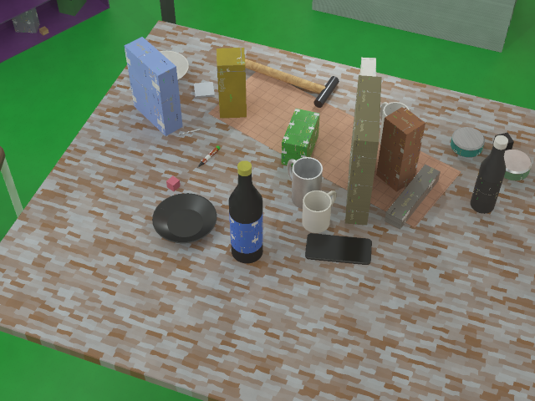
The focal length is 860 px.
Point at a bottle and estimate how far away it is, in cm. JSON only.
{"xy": [490, 178], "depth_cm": 203.4}
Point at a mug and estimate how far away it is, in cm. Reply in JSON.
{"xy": [304, 178], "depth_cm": 205.8}
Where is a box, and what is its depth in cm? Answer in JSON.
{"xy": [399, 148], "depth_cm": 206.7}
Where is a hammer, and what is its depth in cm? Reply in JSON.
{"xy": [297, 81], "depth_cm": 241.0}
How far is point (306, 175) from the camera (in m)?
2.151
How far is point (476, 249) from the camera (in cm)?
206.2
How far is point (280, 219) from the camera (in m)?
2.121
